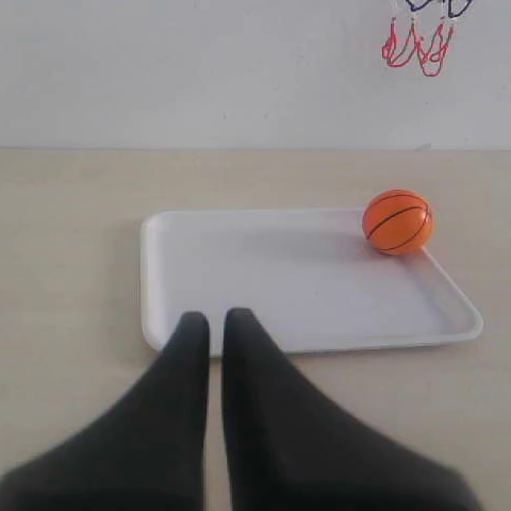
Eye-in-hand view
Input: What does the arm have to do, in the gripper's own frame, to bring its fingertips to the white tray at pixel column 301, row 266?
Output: Move the gripper 2.9 inches right, 4.8 inches down and 12.8 inches forward.
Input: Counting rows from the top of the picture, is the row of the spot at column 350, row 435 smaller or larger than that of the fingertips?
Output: The row number is larger for the spot at column 350, row 435.
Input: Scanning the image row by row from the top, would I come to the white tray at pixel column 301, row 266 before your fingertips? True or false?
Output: True.
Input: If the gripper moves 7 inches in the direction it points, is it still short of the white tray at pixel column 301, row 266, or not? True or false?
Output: true
